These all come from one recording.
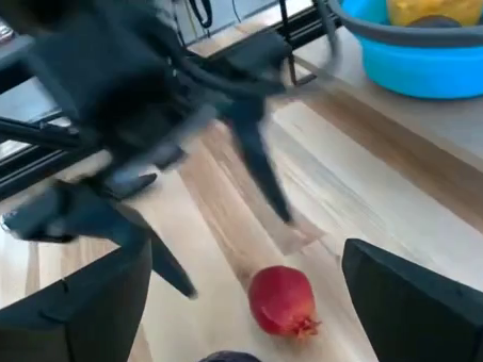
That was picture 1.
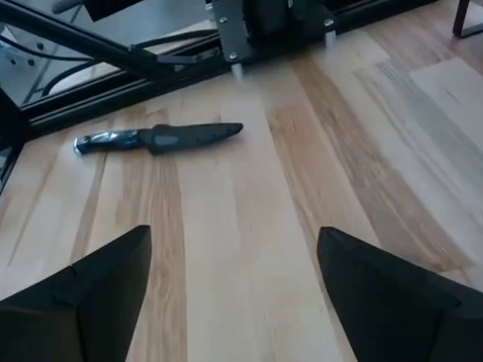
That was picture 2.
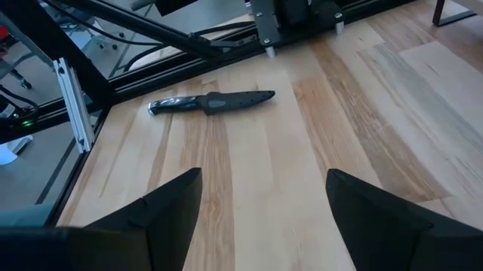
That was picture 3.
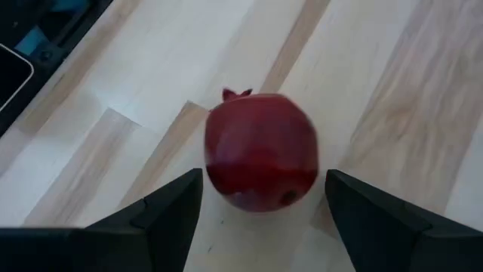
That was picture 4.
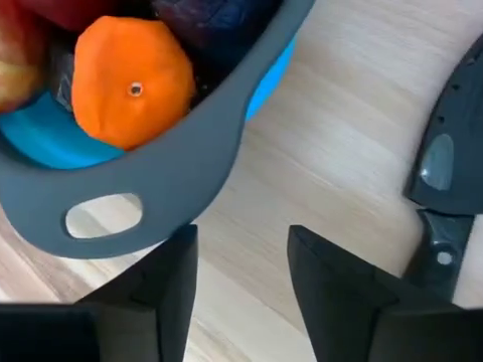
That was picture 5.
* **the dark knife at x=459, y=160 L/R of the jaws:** right
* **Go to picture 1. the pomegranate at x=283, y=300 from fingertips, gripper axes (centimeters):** 3.2 right, 8.6 down, 8.6 forward
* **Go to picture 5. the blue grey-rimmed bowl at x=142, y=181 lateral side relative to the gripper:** left
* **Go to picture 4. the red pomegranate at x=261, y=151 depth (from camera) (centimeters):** 8.8
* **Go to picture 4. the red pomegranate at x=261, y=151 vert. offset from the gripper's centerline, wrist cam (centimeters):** 2.0 up
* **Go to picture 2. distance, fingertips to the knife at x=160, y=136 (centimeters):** 23.5
